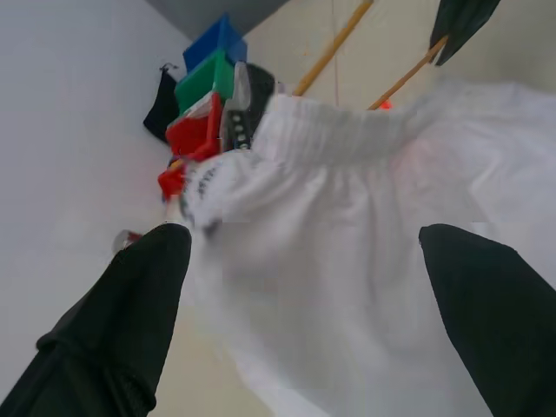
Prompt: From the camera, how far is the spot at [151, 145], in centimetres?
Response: 70.9 cm

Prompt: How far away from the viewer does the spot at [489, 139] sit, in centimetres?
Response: 27.6 cm

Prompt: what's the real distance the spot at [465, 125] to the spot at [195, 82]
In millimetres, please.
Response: 552 mm

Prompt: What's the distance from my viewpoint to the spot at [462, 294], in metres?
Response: 0.081 m

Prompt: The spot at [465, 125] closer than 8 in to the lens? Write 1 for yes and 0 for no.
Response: 0

